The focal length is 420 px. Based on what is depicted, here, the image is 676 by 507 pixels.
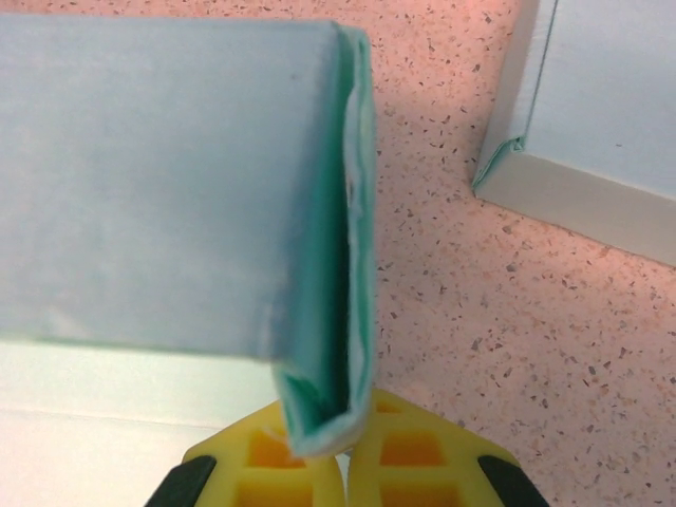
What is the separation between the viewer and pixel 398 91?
198 millimetres

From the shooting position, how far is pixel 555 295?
17.3 cm

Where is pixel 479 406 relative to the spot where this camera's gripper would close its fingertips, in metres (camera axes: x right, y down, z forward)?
(0.053, 0.023, 0.066)

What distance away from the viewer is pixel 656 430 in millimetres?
159

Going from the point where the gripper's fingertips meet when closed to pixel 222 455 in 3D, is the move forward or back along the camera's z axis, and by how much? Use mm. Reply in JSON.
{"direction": "back", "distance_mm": 29}

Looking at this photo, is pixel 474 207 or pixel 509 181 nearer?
pixel 509 181

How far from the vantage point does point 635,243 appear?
17.1cm

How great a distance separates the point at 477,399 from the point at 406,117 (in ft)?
0.418

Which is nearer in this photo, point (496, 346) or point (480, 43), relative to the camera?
point (496, 346)

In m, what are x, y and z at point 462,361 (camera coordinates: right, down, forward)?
(0.049, 0.041, 0.164)

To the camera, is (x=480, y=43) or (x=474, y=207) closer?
(x=474, y=207)

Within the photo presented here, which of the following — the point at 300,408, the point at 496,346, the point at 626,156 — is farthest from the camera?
the point at 496,346

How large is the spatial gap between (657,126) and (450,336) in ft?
0.354

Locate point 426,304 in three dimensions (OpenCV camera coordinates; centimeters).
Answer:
(3.5, 1.9, 16.9)

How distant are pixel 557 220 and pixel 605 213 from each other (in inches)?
0.77

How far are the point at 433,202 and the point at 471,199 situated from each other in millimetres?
17

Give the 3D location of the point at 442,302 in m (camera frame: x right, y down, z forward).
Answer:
(0.042, 0.018, 0.170)

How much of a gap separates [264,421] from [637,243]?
6.77 inches

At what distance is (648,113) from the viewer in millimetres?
150

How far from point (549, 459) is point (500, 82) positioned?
164 mm

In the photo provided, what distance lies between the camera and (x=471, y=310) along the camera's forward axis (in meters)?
0.170

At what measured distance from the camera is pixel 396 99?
196 mm

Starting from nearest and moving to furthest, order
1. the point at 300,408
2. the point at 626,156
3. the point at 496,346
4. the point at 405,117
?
the point at 300,408 < the point at 626,156 < the point at 496,346 < the point at 405,117

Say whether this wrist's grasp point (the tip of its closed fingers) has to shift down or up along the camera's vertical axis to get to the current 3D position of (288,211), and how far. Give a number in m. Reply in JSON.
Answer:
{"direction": "up", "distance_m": 0.042}

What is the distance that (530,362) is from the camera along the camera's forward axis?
165mm

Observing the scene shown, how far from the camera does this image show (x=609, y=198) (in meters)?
0.151

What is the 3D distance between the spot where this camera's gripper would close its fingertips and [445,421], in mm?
27
